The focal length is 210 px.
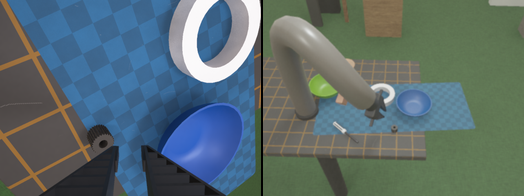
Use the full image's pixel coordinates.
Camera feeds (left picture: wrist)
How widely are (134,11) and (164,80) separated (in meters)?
0.09

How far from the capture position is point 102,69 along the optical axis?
21.6cm

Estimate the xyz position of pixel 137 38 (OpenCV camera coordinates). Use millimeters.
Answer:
(7, -61, 219)

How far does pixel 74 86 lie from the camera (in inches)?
8.27

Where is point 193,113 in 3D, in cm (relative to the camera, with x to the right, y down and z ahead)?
(7.1, 1.8, 23.9)

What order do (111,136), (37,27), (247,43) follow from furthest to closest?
1. (247,43)
2. (111,136)
3. (37,27)

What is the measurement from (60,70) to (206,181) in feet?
0.85

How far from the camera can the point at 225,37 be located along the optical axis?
27.0 centimetres

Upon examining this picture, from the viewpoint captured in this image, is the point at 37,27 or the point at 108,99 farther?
the point at 108,99

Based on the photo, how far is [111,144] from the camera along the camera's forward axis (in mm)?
232

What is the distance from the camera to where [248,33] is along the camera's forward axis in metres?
0.25

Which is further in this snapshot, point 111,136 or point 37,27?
point 111,136

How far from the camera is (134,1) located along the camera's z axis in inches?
7.98

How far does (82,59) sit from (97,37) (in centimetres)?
2.5

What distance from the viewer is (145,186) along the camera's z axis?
1.046ft

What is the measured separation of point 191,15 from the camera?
207 mm

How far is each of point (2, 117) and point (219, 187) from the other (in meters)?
0.40
